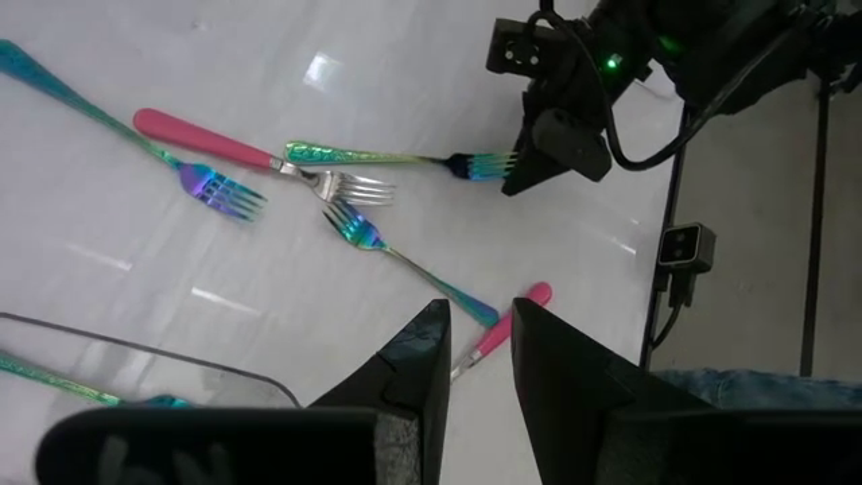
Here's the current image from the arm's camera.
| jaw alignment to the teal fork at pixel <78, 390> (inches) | 9 left / 5 down |
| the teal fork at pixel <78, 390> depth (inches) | 11 |
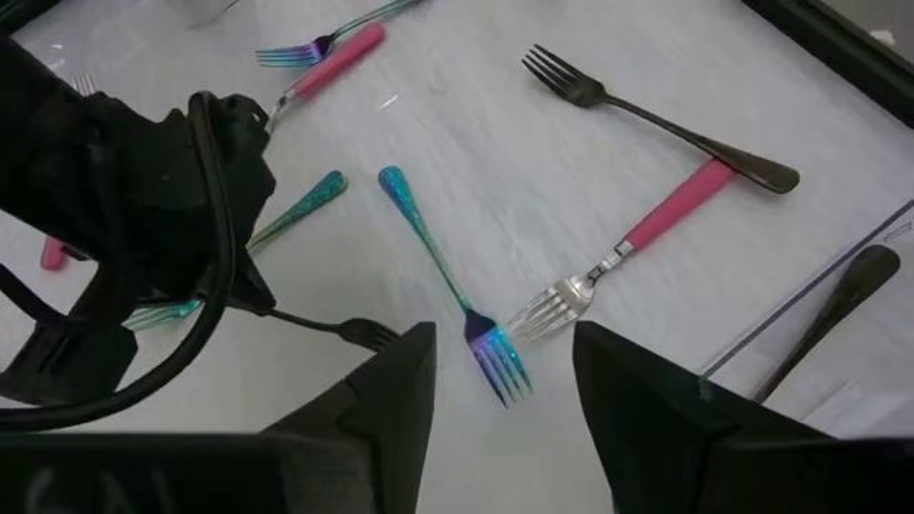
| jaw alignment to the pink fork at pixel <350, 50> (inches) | 4 left / 3 up |
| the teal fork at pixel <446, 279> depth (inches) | 13 |
